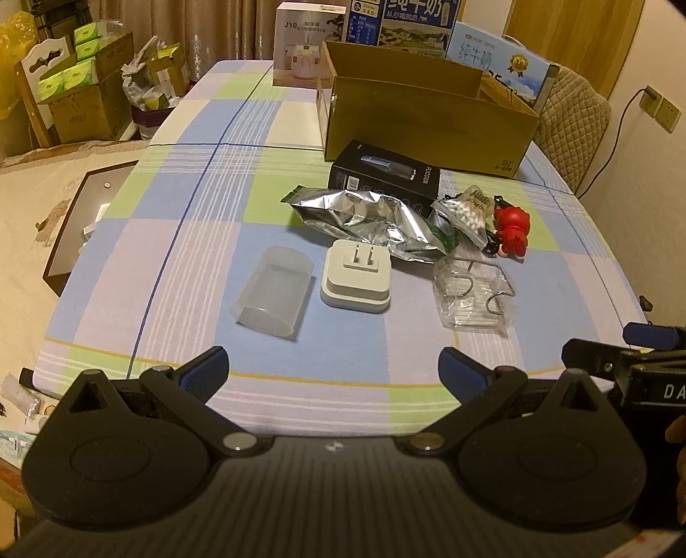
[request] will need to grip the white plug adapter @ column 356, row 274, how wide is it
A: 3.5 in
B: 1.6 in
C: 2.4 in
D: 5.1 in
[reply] C
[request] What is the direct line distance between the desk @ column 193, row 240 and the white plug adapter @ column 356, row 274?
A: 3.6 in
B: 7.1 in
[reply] B
